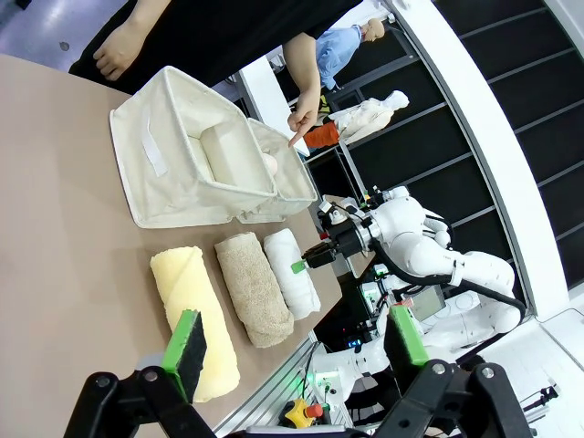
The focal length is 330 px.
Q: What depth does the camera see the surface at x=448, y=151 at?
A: 3859 mm
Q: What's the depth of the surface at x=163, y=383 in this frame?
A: 90 mm
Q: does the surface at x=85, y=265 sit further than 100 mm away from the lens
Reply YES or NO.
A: YES
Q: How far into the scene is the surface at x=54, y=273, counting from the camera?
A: 303 mm
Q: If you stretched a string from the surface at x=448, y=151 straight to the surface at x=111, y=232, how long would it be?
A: 4233 mm
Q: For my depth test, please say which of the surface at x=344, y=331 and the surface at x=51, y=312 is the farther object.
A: the surface at x=344, y=331
